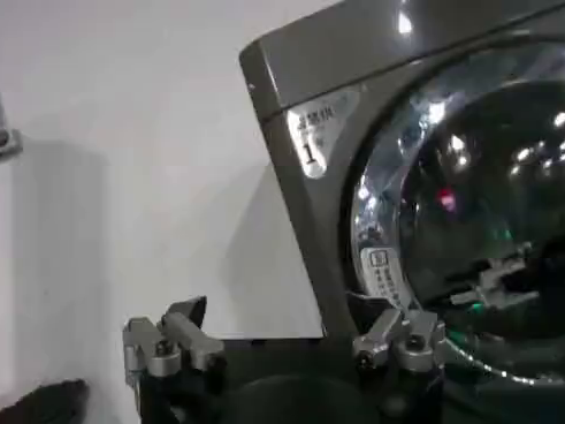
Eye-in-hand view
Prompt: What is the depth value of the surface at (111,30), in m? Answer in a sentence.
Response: The distance from the camera to the surface at (111,30) is 1.61 m.

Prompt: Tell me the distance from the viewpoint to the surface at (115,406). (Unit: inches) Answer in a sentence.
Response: Along the camera's viewing axis, the surface at (115,406) is 56 in out.

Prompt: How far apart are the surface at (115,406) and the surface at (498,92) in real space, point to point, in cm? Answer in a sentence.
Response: distance from the surface at (115,406) to the surface at (498,92) is roughly 158 cm

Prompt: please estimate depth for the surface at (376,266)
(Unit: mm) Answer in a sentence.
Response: Measured from the camera, the surface at (376,266) is 606 mm away.

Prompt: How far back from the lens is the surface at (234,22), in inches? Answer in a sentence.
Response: The range from the camera to the surface at (234,22) is 62 in.

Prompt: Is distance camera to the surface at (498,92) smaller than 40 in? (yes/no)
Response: yes

